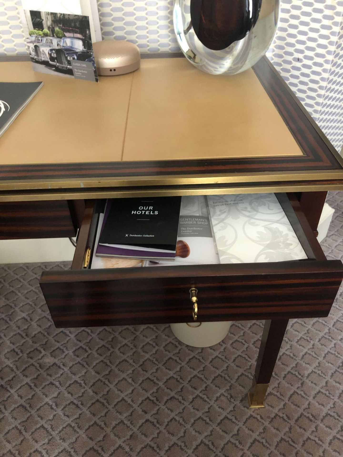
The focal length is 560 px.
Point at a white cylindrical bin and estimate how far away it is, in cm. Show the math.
Location: (200, 332)
Endpoints: (173, 333), (228, 331)
Apparent size = sqrt((228 - 173)**2 + (333 - 331)**2) = 55 px
True size ~ 22.3 cm
Depth = focal length * true size / apparent size = 560 * 22.3 / 55 = 227.1 cm
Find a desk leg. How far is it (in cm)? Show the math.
Location: (266, 360)
Endpoints: (253, 406), (278, 320)
Apparent size = sqrt((278 - 253)**2 + (406 - 320)**2) = 90 px
True size ~ 30.6 cm
Depth = focal length * true size / apparent size = 560 * 30.6 / 90 = 190.4 cm
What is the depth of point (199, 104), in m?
1.833
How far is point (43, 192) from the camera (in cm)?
157.5
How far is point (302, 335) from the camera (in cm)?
235.4
